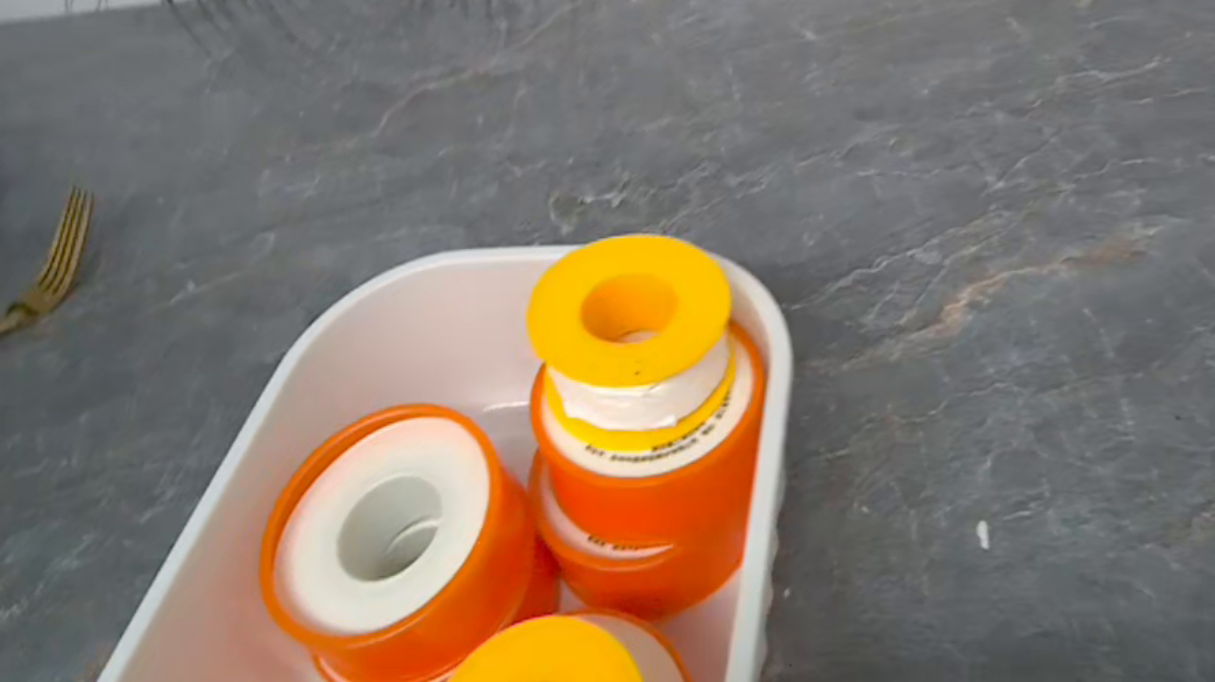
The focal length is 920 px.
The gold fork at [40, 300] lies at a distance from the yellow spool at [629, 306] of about 35 centimetres.
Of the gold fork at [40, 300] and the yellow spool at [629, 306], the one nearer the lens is the yellow spool.
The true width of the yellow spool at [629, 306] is 6 centimetres.
